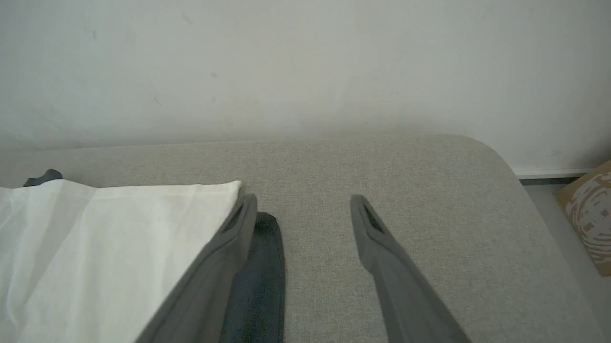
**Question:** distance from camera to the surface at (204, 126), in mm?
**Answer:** 470 millimetres

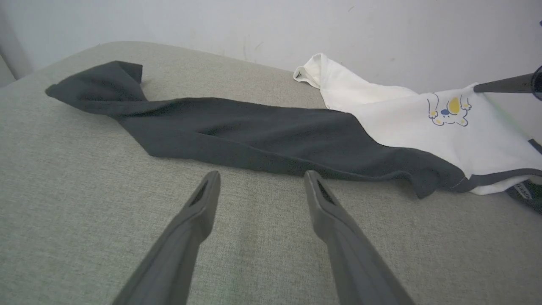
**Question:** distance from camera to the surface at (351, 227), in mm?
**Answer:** 69 millimetres

